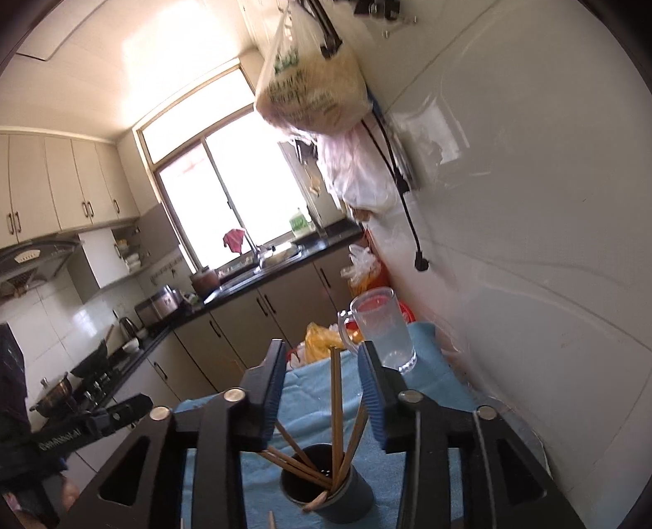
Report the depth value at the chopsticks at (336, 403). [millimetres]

218

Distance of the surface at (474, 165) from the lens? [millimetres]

276

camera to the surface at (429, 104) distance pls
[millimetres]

292

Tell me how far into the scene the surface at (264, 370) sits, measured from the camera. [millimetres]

88

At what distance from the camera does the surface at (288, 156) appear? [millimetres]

1829

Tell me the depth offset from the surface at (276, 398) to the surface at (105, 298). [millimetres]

1393

